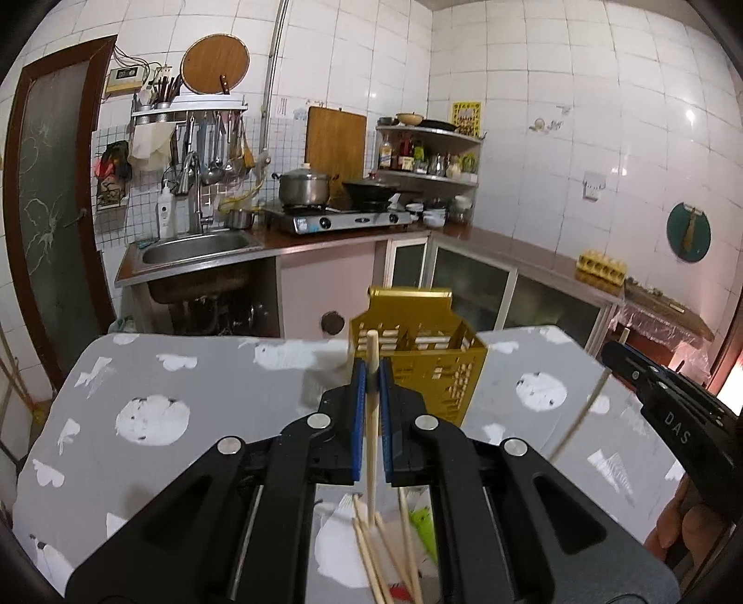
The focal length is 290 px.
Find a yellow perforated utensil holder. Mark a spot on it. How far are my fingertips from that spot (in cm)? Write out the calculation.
Where the fingertips would meet: pixel (370, 371), depth: about 13.1 cm
Yellow perforated utensil holder: pixel (427, 367), depth: about 29.4 cm
Forward = object depth - fingertip depth = 29.4 - 13.1 = 16.3 cm
Right of the fingertips: about 6.1 cm
Down from the fingertips: about 4.1 cm
Distance = sqrt(forward^2 + right^2 + down^2) = sqrt(16.3^2 + 6.1^2 + 4.1^2) = 17.9 cm
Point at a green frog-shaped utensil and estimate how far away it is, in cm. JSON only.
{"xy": [425, 530], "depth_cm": 20.4}
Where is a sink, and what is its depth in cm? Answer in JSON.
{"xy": [195, 246], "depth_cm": 98.7}
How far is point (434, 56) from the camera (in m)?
1.731
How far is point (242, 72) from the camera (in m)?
1.032
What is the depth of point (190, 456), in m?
0.247
